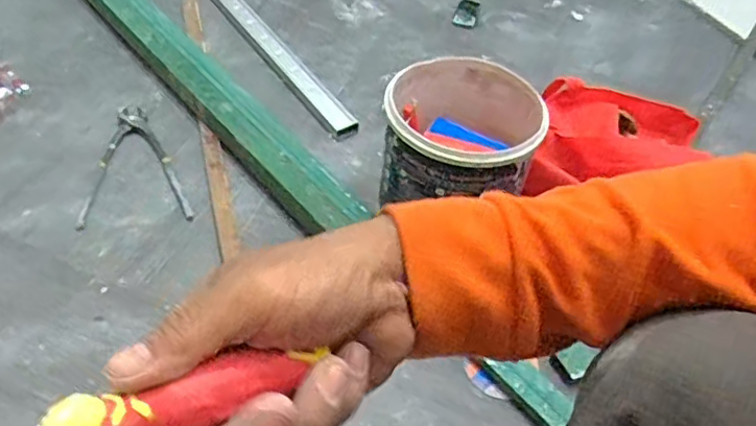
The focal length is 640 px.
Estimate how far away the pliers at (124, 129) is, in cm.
87.4
